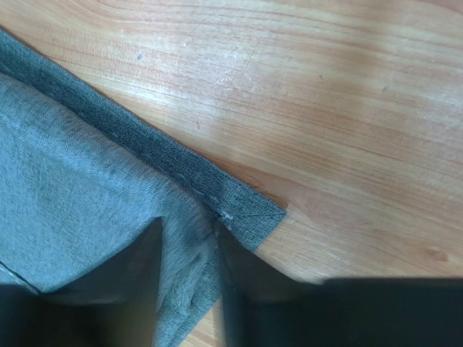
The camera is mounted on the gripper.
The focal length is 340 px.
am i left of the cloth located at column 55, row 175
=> no
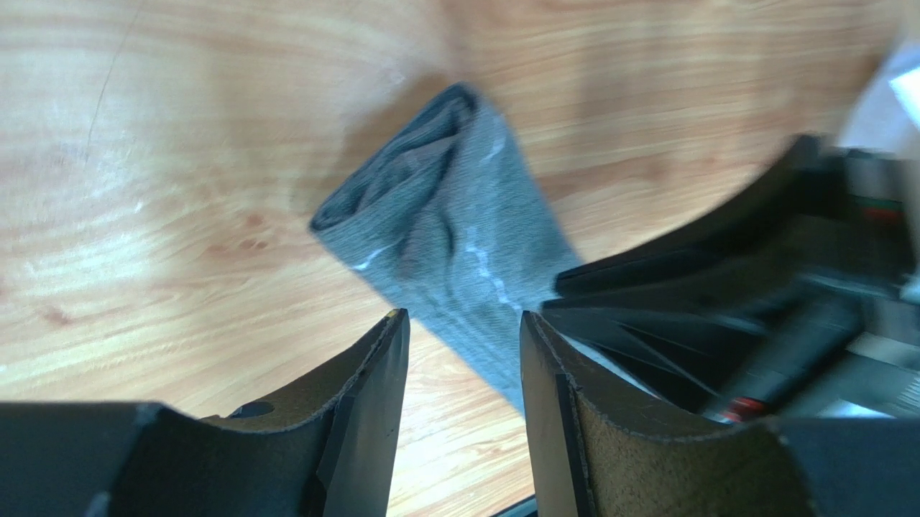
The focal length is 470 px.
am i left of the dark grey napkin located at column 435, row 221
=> no
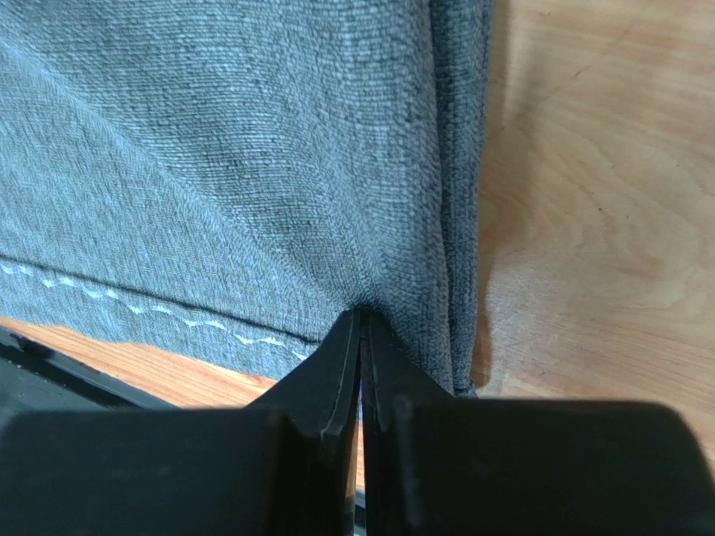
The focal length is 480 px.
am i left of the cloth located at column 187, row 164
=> no
